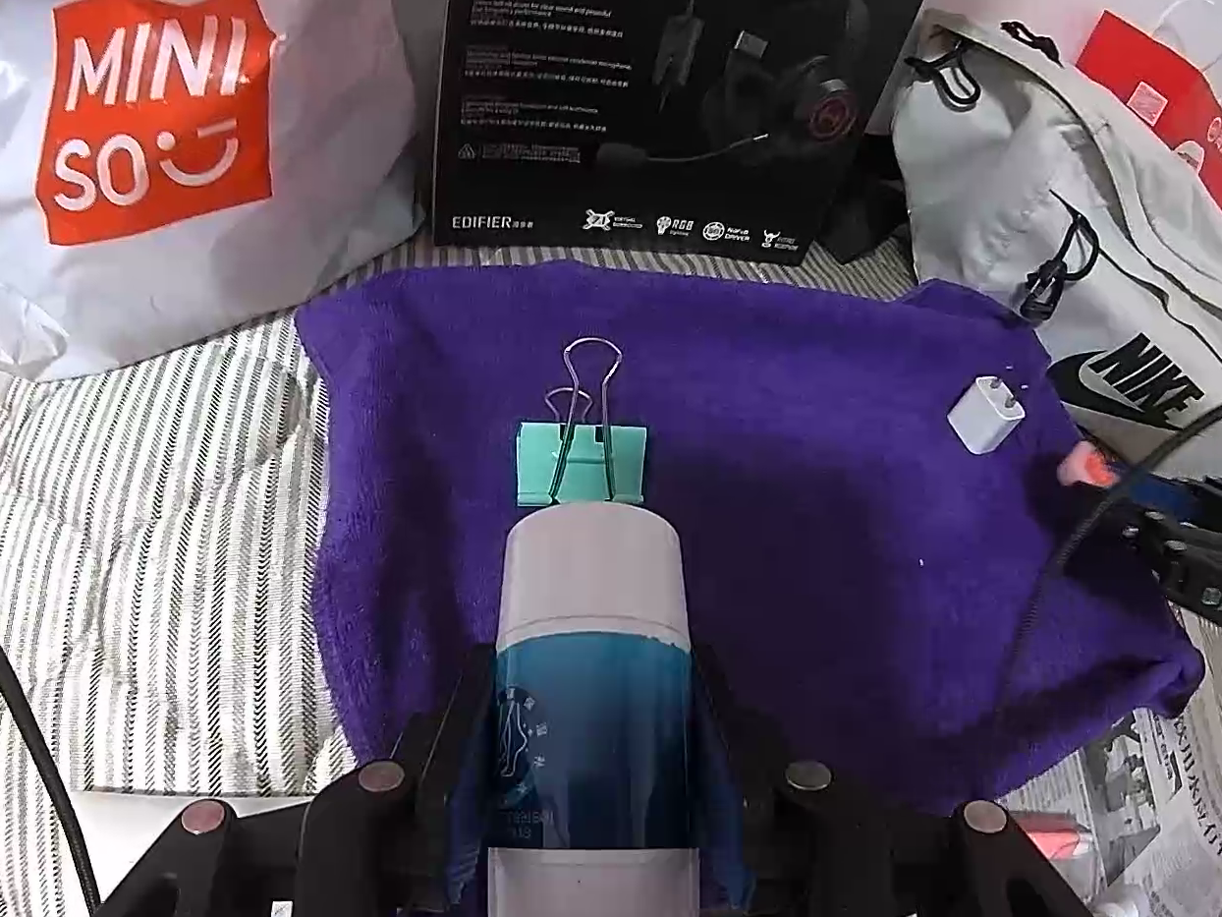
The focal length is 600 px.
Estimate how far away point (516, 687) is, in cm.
9.3
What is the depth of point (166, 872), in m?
0.050
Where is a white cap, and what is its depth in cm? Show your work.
Location: (582, 568)
Edges: (503, 576), (682, 576)
Size in the image = 682 − 503 = 179 px
True size ≈ 3.2 cm
Depth = focal length × true size / size in the image = 600 × 3.2 / 179 = 10.7 cm
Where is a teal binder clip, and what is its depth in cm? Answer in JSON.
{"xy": [565, 461], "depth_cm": 19.0}
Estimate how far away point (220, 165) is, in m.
0.137
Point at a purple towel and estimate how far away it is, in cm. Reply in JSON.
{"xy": [860, 563], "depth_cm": 20.6}
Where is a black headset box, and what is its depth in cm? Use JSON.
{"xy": [680, 13], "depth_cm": 18.3}
